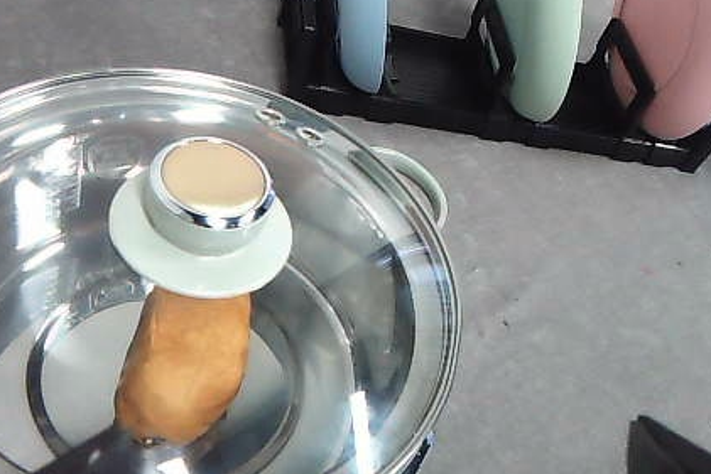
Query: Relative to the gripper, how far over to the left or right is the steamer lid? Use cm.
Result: 17.8 left
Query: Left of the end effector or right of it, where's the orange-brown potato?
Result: left
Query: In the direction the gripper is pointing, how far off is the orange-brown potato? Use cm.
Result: 19.9
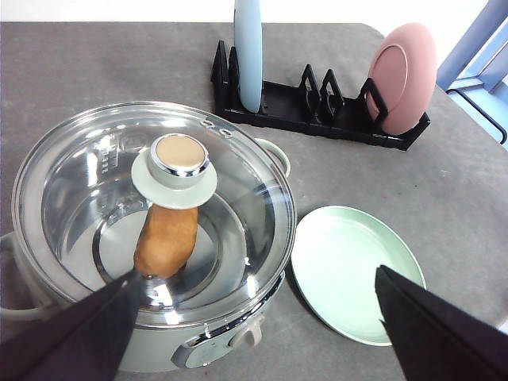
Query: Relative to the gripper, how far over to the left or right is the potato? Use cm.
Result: 8.8 left
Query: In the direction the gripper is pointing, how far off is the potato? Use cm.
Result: 19.7
